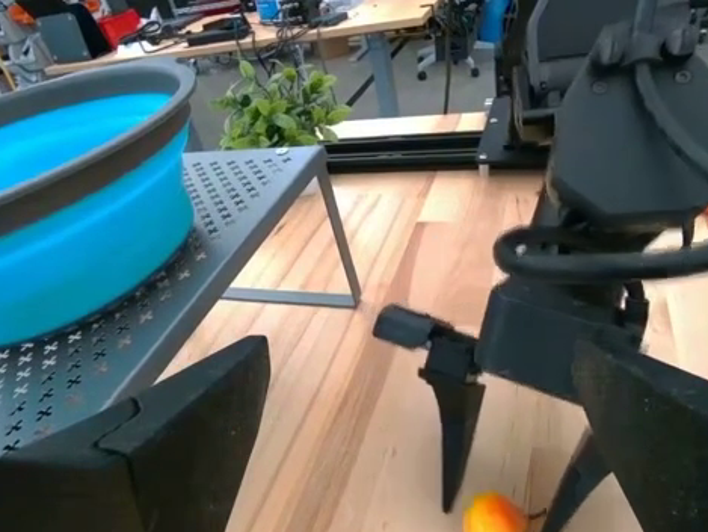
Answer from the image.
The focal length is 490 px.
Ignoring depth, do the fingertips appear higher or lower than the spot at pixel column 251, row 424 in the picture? higher
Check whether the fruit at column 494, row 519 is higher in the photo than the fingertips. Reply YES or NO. NO
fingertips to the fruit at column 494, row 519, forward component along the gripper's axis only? 100 millimetres
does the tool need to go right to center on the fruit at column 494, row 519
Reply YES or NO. YES
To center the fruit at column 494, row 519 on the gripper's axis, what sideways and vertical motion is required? right 49 millimetres, down 151 millimetres
